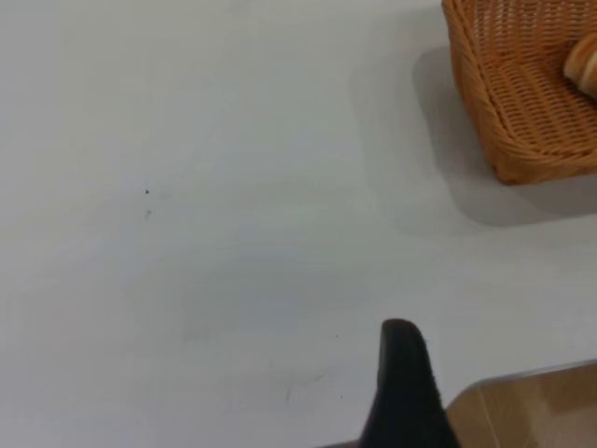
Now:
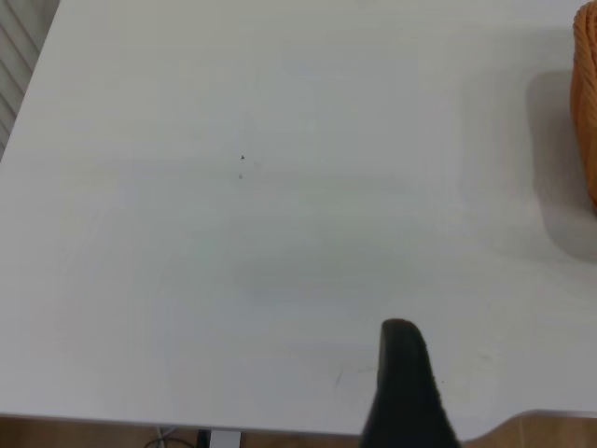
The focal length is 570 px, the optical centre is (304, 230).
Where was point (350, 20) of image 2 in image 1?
[228, 32]
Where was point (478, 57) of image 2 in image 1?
[359, 49]
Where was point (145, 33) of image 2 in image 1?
[17, 81]
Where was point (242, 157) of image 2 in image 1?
[147, 191]
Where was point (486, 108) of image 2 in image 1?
[377, 97]
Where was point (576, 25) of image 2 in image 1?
[444, 4]
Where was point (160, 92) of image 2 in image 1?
[45, 140]
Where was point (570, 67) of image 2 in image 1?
[447, 44]
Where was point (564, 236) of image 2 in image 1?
[473, 206]
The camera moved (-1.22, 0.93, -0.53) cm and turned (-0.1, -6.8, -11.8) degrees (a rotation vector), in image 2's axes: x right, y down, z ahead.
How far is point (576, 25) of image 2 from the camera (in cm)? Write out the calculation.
Match in image 1: (444, 4)
Lens distortion: small
Corrected for the turn = (444, 4) rotated by (0.1, 6.8, 11.8) degrees = (564, 35)
Shift in x = 564 - 576 = -12 px
Pixels from centre = 564 - 304 = 260 px
Depth = (focal length * move right - pixels from centre * move ahead) / shift = (570 * (-1.22) - 260 * (-0.53)) / (-12) = (-695.4 - (-137.8)) / (-12) = -557.6 / (-12) = 46.5 cm
